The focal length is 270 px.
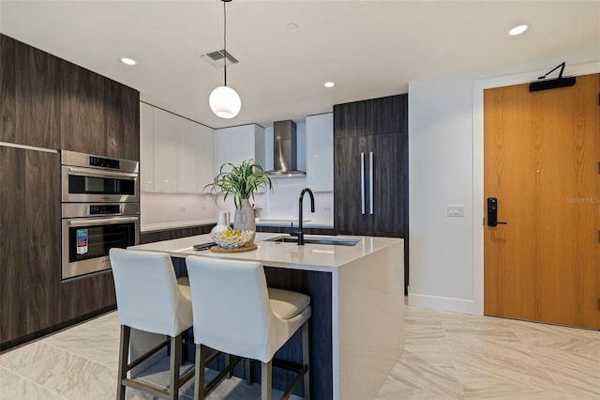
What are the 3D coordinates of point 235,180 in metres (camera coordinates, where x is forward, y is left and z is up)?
(1.87, 0.44, 0.13)

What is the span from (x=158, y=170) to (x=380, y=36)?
10.4ft

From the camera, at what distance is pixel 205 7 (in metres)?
1.85

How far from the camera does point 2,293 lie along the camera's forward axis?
2131mm

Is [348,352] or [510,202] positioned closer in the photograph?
[348,352]

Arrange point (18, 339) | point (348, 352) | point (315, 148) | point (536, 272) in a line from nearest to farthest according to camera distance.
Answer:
point (348, 352)
point (18, 339)
point (536, 272)
point (315, 148)

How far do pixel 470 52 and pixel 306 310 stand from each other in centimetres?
263

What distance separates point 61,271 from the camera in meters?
2.51

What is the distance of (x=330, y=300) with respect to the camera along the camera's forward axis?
1529mm

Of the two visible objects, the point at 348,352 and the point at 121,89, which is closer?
the point at 348,352

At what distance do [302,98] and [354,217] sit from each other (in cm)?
171

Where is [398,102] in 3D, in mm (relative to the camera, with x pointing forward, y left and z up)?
(3445, -1246, 1222)

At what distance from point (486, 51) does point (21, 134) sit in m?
4.04

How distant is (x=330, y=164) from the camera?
4.03 m

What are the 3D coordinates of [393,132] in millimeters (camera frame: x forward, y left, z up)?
(3475, -1185, 851)

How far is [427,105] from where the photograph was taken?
3.07 metres

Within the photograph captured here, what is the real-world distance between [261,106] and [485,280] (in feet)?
11.2

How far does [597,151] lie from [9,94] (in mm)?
5047

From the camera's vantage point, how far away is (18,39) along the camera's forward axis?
2.22 metres

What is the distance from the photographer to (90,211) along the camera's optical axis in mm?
2748

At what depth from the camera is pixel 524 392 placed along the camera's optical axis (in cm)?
172

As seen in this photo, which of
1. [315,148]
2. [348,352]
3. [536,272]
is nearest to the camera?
[348,352]
